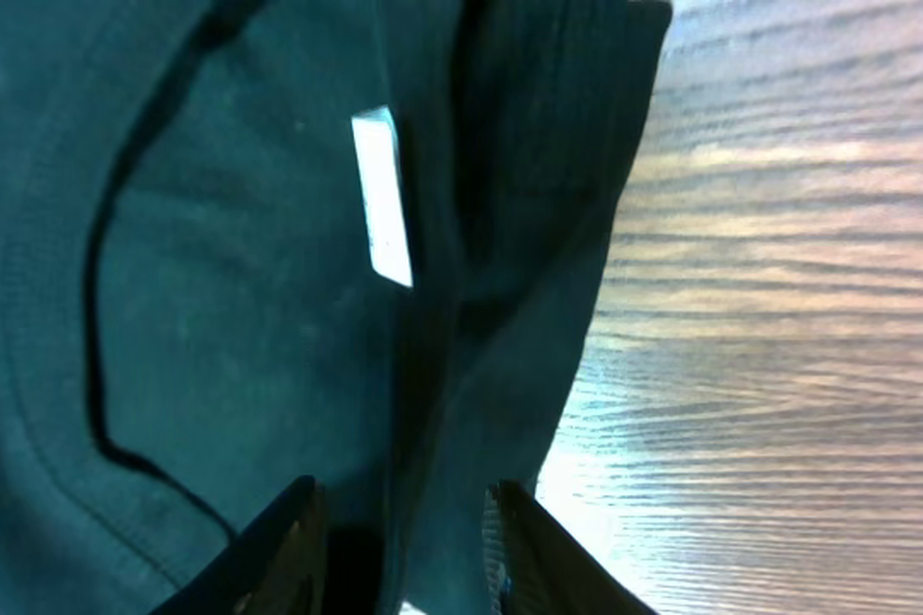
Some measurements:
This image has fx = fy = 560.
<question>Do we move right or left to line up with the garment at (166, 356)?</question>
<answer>Left!</answer>
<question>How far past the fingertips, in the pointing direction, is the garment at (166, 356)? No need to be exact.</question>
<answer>Roughly 60 mm ahead of the tips.</answer>
